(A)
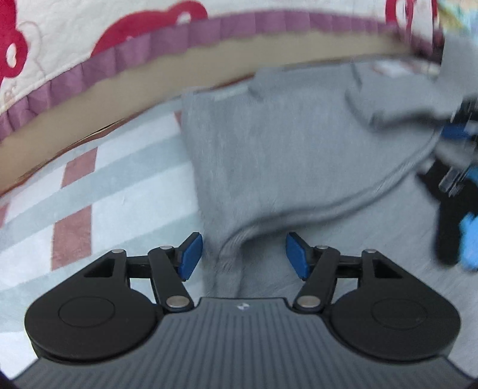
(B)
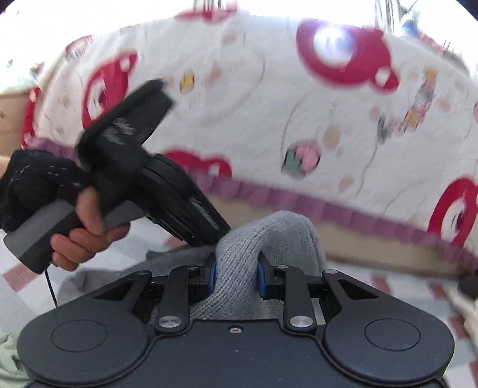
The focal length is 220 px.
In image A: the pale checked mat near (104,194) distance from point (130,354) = 239 mm
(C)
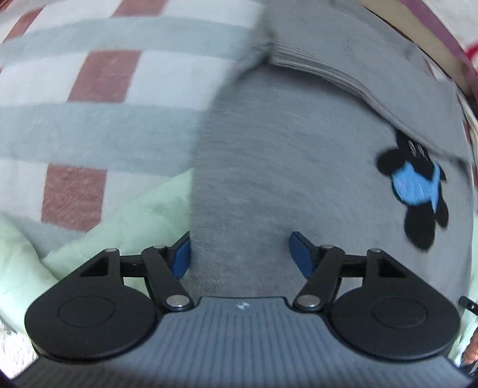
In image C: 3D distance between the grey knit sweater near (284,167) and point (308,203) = 35 mm
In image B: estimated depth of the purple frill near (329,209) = 434 mm
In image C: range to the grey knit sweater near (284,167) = 180 mm
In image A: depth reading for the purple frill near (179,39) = 279 mm
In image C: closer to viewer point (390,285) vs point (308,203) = point (390,285)
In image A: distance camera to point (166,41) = 273 mm
